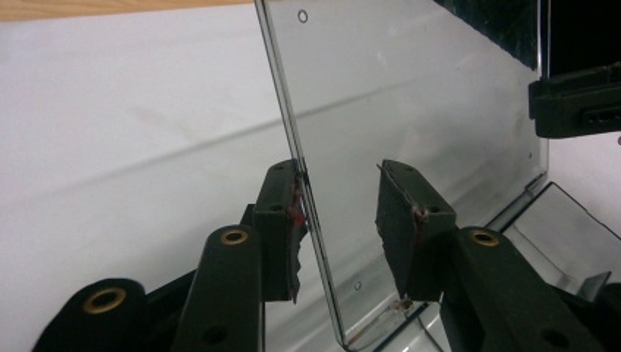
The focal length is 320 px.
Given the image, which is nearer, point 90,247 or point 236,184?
point 90,247

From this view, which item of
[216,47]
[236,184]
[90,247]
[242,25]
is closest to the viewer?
[90,247]

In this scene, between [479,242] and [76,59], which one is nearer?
[479,242]

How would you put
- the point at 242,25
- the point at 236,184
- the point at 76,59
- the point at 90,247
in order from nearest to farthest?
1. the point at 90,247
2. the point at 236,184
3. the point at 76,59
4. the point at 242,25

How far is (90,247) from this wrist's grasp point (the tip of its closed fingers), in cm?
12.7

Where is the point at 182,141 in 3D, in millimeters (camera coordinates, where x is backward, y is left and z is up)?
(-206, 83, 23)

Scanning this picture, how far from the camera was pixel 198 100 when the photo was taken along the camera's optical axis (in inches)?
9.14

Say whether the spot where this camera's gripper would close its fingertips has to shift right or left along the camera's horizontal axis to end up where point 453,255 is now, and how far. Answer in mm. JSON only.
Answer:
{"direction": "right", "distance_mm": 22}

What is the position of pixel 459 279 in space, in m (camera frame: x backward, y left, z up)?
(-0.068, -0.032, -0.022)

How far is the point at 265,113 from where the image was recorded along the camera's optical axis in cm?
24.1

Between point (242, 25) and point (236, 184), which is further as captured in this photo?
point (242, 25)

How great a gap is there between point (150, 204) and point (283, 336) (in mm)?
100

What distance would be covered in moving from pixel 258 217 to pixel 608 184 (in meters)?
0.373

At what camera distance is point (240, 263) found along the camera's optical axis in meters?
0.063

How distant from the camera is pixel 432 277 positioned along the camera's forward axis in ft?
0.249

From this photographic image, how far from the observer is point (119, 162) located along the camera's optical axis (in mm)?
185

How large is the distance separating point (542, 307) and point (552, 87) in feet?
0.584

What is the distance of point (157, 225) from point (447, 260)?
0.487ft

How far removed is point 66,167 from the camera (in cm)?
17.5

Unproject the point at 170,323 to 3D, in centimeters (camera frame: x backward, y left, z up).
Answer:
(-6.3, 2.8, -2.9)

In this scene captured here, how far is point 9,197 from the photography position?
158 mm

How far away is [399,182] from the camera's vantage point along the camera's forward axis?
0.281 ft

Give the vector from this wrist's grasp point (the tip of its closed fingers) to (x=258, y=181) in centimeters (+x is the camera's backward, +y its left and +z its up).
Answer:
(-8.8, 4.3, 0.4)

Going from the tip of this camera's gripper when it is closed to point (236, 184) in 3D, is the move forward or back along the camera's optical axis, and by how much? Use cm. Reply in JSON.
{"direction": "forward", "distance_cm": 8.3}

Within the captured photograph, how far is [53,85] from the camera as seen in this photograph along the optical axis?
0.207 m

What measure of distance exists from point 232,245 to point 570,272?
0.805 feet

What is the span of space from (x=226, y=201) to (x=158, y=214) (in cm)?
3.7
